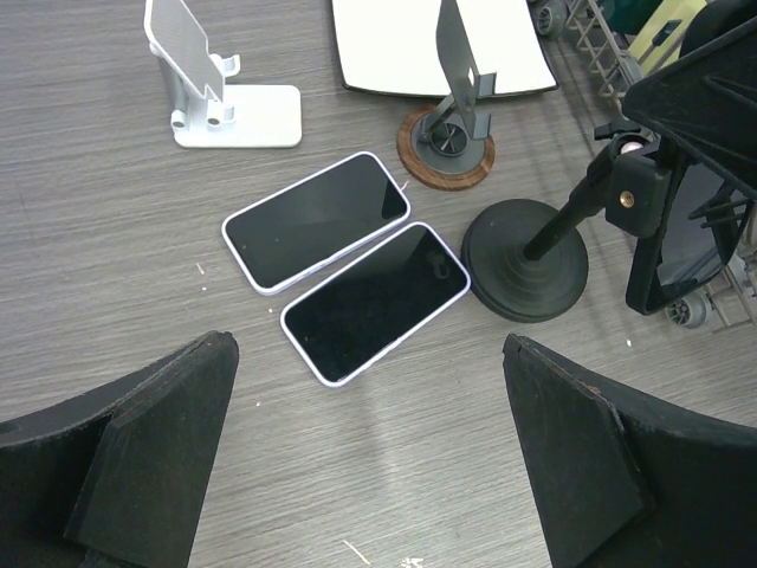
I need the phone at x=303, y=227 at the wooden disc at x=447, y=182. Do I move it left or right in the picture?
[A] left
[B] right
B
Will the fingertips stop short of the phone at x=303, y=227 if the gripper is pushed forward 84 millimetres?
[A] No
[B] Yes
B
